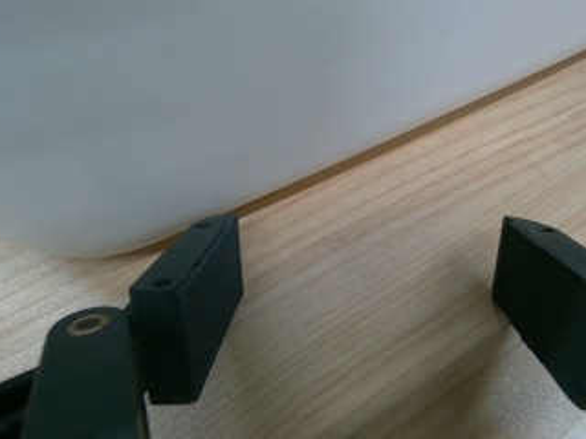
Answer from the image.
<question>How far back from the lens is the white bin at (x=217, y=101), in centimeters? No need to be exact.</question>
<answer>~8 centimeters</answer>
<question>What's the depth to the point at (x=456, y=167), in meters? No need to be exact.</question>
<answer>~0.12 meters</answer>
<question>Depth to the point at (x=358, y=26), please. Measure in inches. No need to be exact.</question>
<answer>~3 inches</answer>
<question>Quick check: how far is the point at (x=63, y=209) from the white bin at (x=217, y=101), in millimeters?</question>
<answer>~40 millimeters</answer>
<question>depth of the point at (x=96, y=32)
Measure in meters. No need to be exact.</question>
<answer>~0.06 meters</answer>
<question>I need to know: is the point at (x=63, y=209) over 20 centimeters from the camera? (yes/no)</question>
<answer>no</answer>
